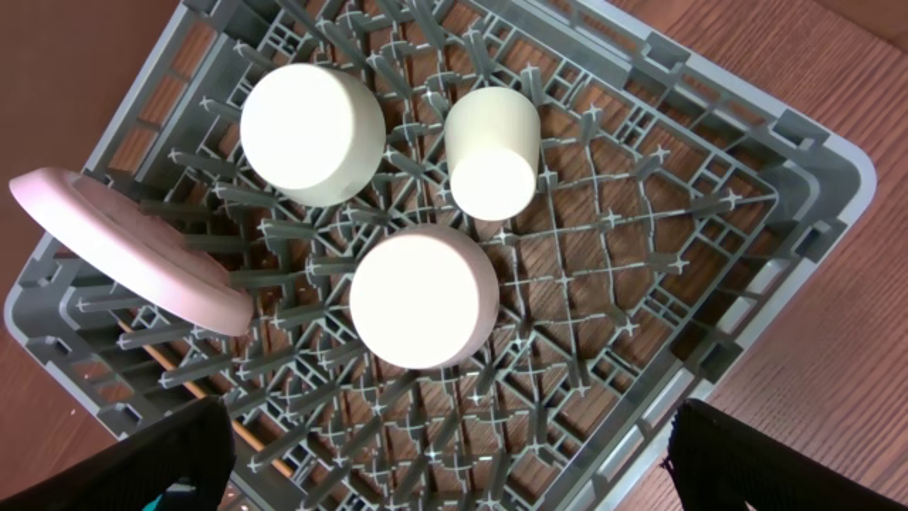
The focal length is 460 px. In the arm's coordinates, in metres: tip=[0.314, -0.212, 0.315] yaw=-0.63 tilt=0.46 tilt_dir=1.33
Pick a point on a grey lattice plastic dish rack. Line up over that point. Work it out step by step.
Grey lattice plastic dish rack: at (695, 286)
Going straight down, the gripper lands at: (518, 294)
Gap right in the image ~ 0.143 m
Gap up in the image ~ 0.010 m
Image right, in the arm's axes = (cos(yaw), sin(yaw)) = (cos(-0.63), sin(-0.63)) = (0.808, -0.589)
Image up, in the arm's axes = (-sin(yaw), cos(yaw)) = (0.589, 0.808)
Move = gap right * image right + gap up * image up = 0.143 * (0.808, -0.589) + 0.010 * (0.589, 0.808) = (0.121, -0.076) m
Target = tip + move = (0.314, -0.212) + (0.121, -0.076) = (0.435, -0.288) m
Length of the move = sqrt(0.121**2 + (-0.076)**2) = 0.143 m
Lined up before the move (within 0.02 m)? 0.143 >= 0.02, so no
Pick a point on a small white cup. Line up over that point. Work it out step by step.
Small white cup: at (314, 119)
Going straight down, the gripper lands at: (518, 294)
Gap right in the image ~ -0.153 m
Gap up in the image ~ 0.137 m
Image right, in the arm's axes = (cos(yaw), sin(yaw)) = (cos(-0.63), sin(-0.63)) = (0.808, -0.589)
Image up, in the arm's axes = (-sin(yaw), cos(yaw)) = (0.589, 0.808)
Move = gap right * image right + gap up * image up = -0.153 * (0.808, -0.589) + 0.137 * (0.589, 0.808) = (-0.043, 0.201) m
Target = tip + move = (0.314, -0.212) + (-0.043, 0.201) = (0.271, -0.011) m
Length of the move = sqrt((-0.043)**2 + 0.201**2) = 0.206 m
Lined up before the move (within 0.02 m)? 0.206 >= 0.02, so no
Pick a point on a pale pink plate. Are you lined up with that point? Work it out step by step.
Pale pink plate: at (128, 242)
Going straight down, the gripper lands at: (518, 294)
Gap right in the image ~ -0.225 m
Gap up in the image ~ 0.041 m
Image right, in the arm's axes = (cos(yaw), sin(yaw)) = (cos(-0.63), sin(-0.63)) = (0.808, -0.589)
Image up, in the arm's axes = (-sin(yaw), cos(yaw)) = (0.589, 0.808)
Move = gap right * image right + gap up * image up = -0.225 * (0.808, -0.589) + 0.041 * (0.589, 0.808) = (-0.158, 0.166) m
Target = tip + move = (0.314, -0.212) + (-0.158, 0.166) = (0.156, -0.046) m
Length of the move = sqrt((-0.158)**2 + 0.166**2) = 0.229 m
Lined up (within 0.02 m)? 0.229 >= 0.02, so no
